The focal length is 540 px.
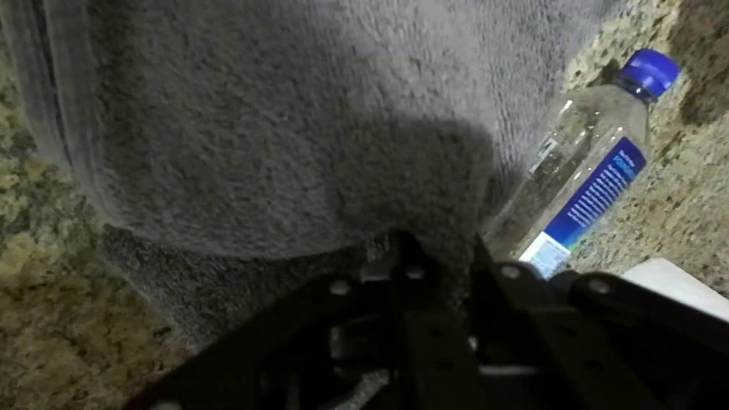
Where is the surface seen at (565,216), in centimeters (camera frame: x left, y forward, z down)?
(-12.4, 33.9, 0.7)

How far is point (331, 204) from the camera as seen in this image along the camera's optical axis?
150mm

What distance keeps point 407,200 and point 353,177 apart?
16 mm

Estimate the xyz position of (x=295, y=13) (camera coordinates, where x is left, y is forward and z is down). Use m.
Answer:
(0.018, 0.139, -0.050)

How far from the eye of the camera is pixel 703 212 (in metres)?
0.610

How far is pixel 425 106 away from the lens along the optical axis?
0.489 ft

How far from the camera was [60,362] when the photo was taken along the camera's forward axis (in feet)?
0.916

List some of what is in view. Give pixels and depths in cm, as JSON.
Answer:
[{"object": "blue cap", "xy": [650, 72], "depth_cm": 34.0}, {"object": "grey towel", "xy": [276, 82], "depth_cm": 14.3}]

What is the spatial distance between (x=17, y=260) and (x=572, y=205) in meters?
0.304

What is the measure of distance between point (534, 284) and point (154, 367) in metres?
0.263

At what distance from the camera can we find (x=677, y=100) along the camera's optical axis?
453 mm

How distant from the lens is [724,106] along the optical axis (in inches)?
19.67

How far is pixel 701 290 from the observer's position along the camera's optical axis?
0.585 metres

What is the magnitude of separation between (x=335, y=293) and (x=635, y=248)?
0.534m

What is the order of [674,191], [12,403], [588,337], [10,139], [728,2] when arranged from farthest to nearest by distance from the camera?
[674,191] > [728,2] > [12,403] > [10,139] > [588,337]

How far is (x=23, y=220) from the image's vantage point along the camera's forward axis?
0.229 m

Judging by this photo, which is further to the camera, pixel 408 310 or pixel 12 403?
pixel 12 403

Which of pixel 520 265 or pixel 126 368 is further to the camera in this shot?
pixel 126 368
